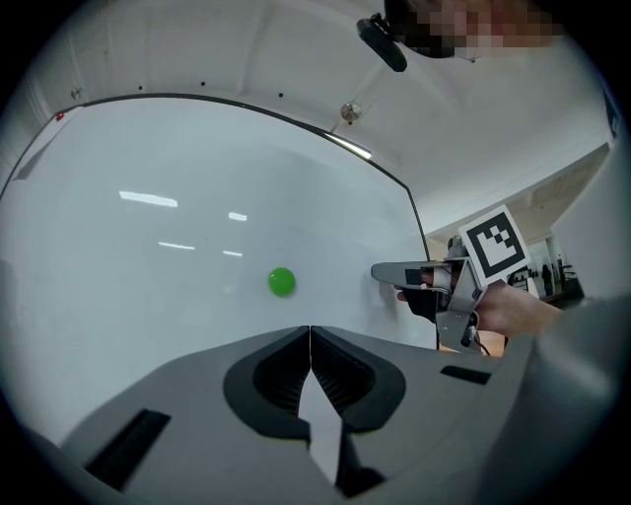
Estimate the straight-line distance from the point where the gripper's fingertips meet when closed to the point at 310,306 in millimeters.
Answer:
67

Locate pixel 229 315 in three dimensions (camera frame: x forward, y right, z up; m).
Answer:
(0.129, -0.085, -0.062)

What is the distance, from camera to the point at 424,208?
2127 mm

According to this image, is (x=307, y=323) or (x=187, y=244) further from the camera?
(x=307, y=323)

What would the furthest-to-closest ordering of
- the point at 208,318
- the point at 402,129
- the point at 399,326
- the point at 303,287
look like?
the point at 402,129, the point at 399,326, the point at 303,287, the point at 208,318

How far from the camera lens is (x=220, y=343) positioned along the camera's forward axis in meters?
0.117

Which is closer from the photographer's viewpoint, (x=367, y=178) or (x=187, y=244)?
(x=187, y=244)

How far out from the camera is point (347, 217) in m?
0.251

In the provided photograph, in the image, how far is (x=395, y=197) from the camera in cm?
38.7

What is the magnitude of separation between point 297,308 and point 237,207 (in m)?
0.139

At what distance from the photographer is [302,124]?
0.275 m

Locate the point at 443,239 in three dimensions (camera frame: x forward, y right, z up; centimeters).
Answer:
(316.1, 332.9, 34.7)

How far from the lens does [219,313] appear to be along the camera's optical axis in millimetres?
125

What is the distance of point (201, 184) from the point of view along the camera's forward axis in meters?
0.146

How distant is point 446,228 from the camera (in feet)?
6.034

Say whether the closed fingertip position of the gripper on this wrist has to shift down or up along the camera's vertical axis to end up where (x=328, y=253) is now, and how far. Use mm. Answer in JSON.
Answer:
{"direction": "up", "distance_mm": 51}

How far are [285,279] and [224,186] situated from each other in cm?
13.8

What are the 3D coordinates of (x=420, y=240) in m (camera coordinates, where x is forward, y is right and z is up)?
(0.397, 0.321, 0.038)

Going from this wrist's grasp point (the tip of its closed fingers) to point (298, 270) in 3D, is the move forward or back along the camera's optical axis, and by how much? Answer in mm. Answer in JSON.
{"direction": "forward", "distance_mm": 70}

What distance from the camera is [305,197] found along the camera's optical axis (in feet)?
0.712

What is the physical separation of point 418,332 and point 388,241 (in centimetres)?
22.4

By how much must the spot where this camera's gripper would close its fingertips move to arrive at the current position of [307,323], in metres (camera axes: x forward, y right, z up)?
(0.056, -0.017, -0.030)

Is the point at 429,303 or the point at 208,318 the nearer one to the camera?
the point at 208,318

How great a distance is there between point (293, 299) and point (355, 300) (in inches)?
3.82

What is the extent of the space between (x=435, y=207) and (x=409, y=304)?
2620mm

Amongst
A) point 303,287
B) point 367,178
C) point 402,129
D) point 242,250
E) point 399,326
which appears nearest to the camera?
point 242,250
